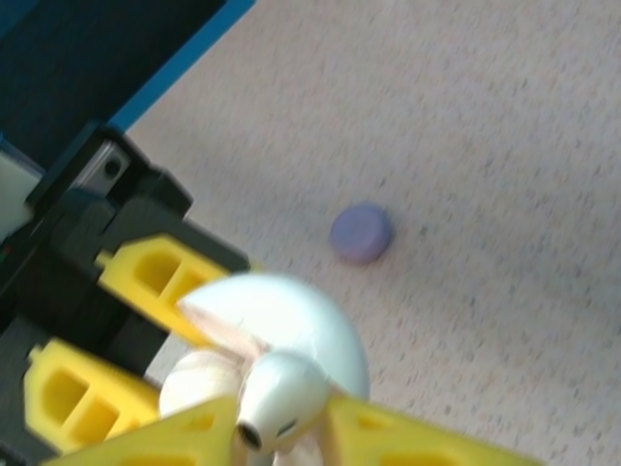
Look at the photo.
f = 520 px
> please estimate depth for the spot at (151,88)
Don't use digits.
seventy-six centimetres
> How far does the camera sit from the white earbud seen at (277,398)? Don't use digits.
eight centimetres
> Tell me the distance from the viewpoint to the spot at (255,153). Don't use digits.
fifty-five centimetres
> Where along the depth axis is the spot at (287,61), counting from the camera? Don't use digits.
sixty-one centimetres
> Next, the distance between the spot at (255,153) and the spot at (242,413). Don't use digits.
forty-eight centimetres
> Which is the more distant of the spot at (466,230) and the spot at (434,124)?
the spot at (434,124)
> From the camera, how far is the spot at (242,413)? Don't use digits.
eight centimetres
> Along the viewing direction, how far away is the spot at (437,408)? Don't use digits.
thirty-three centimetres
